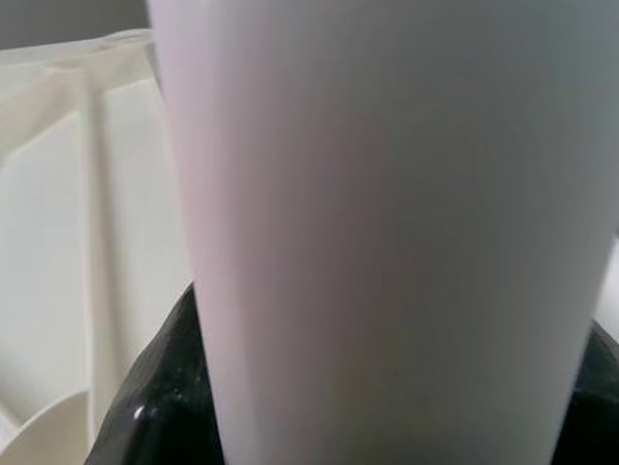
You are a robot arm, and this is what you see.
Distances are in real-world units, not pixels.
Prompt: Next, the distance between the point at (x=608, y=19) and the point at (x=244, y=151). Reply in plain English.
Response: A straight line from the point at (x=608, y=19) to the point at (x=244, y=151) would be 0.035 m long.

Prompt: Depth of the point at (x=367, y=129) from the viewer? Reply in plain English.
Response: The picture puts the point at (x=367, y=129) at a depth of 0.046 m.

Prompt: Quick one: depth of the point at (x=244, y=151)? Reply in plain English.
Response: Along the camera's viewing axis, the point at (x=244, y=151) is 0.050 m out.

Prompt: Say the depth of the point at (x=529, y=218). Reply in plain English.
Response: The depth of the point at (x=529, y=218) is 0.051 m.

